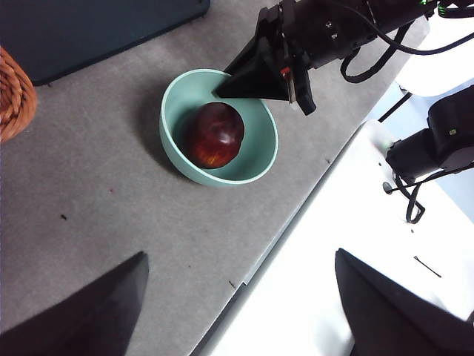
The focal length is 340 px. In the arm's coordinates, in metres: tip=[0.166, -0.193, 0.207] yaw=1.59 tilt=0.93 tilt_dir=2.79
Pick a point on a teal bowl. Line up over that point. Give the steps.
Teal bowl: at (191, 90)
Where the gripper would land: (142, 314)
Gap right in the image ≈ 0.012 m
Gap up in the image ≈ 0.205 m
Image right, in the arm's axes = (cos(yaw), sin(yaw)) = (cos(1.59), sin(1.59)) = (-0.019, 1.000)
Image up, in the arm's axes = (-sin(yaw), cos(yaw)) = (-1.000, -0.019)
Move = gap right × image right + gap up × image up = 0.012 × (-0.019, 1.000) + 0.205 × (-1.000, -0.019) = (-0.205, 0.008) m
Goal = tip + move = (0.166, -0.193) + (-0.205, 0.008) = (-0.039, -0.185) m
Distance to move = √((-0.205)² + 0.008²) = 0.205 m
Lined up already (within 0.02 m)? 0.205 ≥ 0.02, so no
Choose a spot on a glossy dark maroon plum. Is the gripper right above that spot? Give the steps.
Glossy dark maroon plum: at (215, 130)
Where the gripper would land: (142, 314)
Gap right in the image ≈ 0.032 m
Gap up in the image ≈ 0.150 m
Image right, in the arm's axes = (cos(yaw), sin(yaw)) = (cos(1.59), sin(1.59)) = (-0.019, 1.000)
Image up, in the arm's axes = (-sin(yaw), cos(yaw)) = (-1.000, -0.019)
Move = gap right × image right + gap up × image up = 0.032 × (-0.019, 1.000) + 0.150 × (-1.000, -0.019) = (-0.151, 0.029) m
Goal = tip + move = (0.166, -0.193) + (-0.151, 0.029) = (0.015, -0.164) m
Distance to move = √((-0.151)² + 0.029²) = 0.154 m
Lined up (within 0.02 m)? 0.154 ≥ 0.02, so no
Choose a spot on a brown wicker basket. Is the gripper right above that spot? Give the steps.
Brown wicker basket: at (17, 90)
Where the gripper would land: (142, 314)
Gap right in the image ≈ -0.116 m
Gap up in the image ≈ 0.126 m
Image right, in the arm's axes = (cos(yaw), sin(yaw)) = (cos(1.59), sin(1.59)) = (-0.019, 1.000)
Image up, in the arm's axes = (-sin(yaw), cos(yaw)) = (-1.000, -0.019)
Move = gap right × image right + gap up × image up = -0.116 × (-0.019, 1.000) + 0.126 × (-1.000, -0.019) = (-0.124, -0.118) m
Goal = tip + move = (0.166, -0.193) + (-0.124, -0.118) = (0.042, -0.311) m
Distance to move = √((-0.124)² + (-0.118)²) = 0.171 m
Lined up (within 0.02 m)? 0.171 ≥ 0.02, so no
